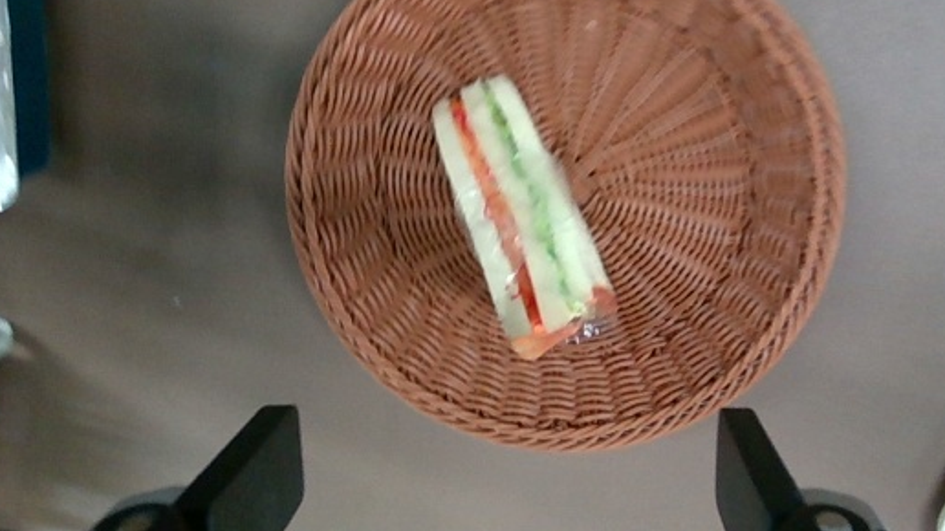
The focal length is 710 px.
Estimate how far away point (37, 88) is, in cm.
38.0
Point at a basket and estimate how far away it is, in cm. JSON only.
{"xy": [674, 88], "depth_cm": 39.6}
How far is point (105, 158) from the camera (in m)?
0.434
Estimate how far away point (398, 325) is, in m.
0.415
